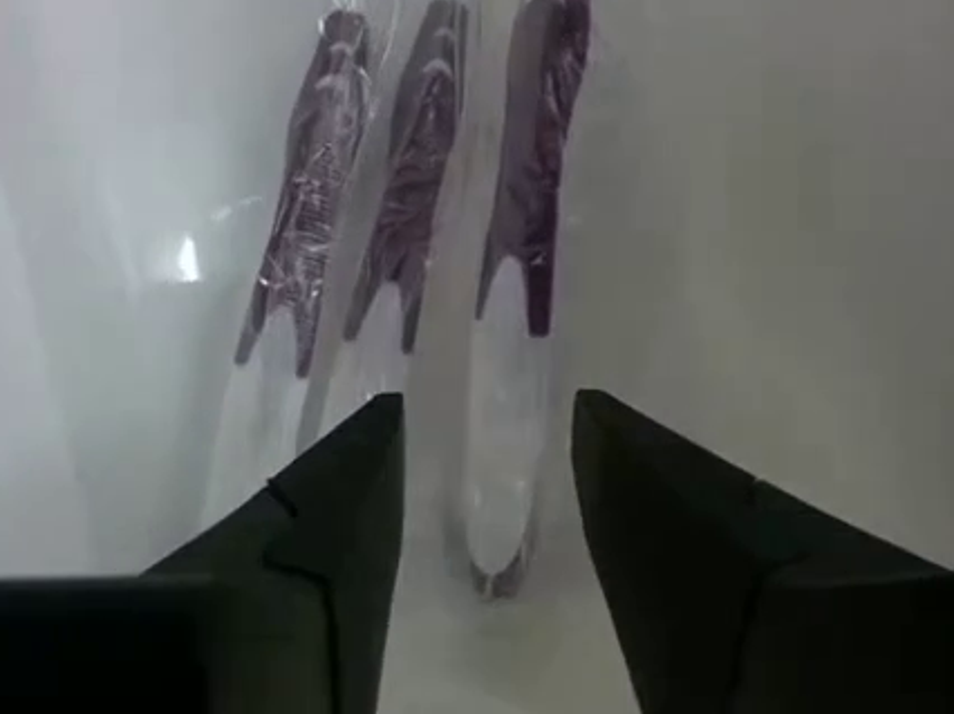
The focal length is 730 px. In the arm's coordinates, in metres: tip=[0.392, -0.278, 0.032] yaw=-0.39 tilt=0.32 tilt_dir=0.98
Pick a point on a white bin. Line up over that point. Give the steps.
White bin: pixel (887, 245)
Going straight down, the gripper lands at: (486, 409)
Offset right in the picture ≈ 0.079 m
Offset up in the picture ≈ 0.029 m
Picture right, in the arm's axes = (cos(yaw), sin(yaw)) = (cos(-0.39), sin(-0.39)) = (0.925, -0.380)
Picture up, in the arm's axes = (-sin(yaw), cos(yaw)) = (0.380, 0.925)
Move = offset right × picture right + offset up × picture up = 0.079 × (0.925, -0.380) + 0.029 × (0.380, 0.925) = (0.084, -0.003) m
Target = tip + move = (0.392, -0.278) + (0.084, -0.003) = (0.476, -0.281) m
Length of the move = √(0.084² + (-0.003)²) = 0.084 m
Lined up before moving (within 0.02 m)? 0.084 ≥ 0.02, so no
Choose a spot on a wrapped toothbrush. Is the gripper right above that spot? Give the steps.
Wrapped toothbrush: pixel (511, 245)
Going straight down, the gripper lands at: (486, 409)
Offset right in the picture ≈ 0.003 m
Offset up in the picture ≈ 0.028 m
Picture right, in the arm's axes = (cos(yaw), sin(yaw)) = (cos(-0.39), sin(-0.39)) = (0.925, -0.380)
Picture up, in the arm's axes = (-sin(yaw), cos(yaw)) = (0.380, 0.925)
Move = offset right × picture right + offset up × picture up = 0.003 × (0.925, -0.380) + 0.028 × (0.380, 0.925) = (0.013, 0.025) m
Target = tip + move = (0.392, -0.278) + (0.013, 0.025) = (0.405, -0.253) m
Length of the move = √(0.013² + 0.025²) = 0.028 m
Lined up (within 0.02 m)? 0.028 ≥ 0.02, so no
